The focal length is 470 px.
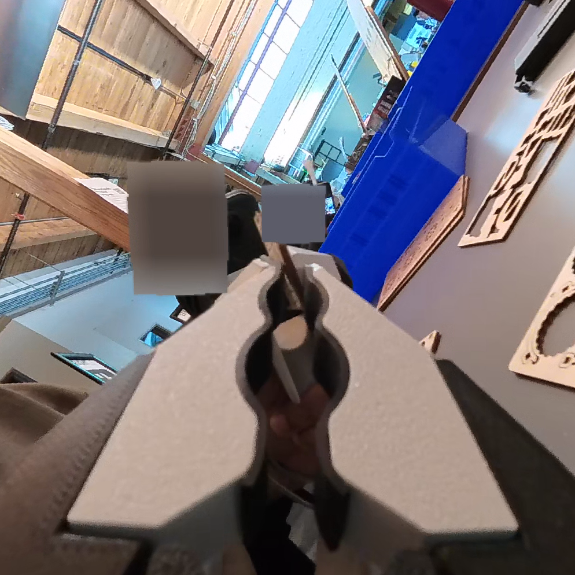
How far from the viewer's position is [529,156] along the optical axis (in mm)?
372

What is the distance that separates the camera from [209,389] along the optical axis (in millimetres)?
86

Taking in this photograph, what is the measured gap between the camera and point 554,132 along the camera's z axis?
34.9 cm

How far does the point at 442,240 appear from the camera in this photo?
0.482 metres

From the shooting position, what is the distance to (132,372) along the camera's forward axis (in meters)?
0.090

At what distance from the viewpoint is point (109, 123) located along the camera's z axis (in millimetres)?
4774

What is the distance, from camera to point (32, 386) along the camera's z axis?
395 millimetres

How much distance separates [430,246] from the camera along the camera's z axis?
0.497 metres

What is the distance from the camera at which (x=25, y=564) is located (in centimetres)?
5.8
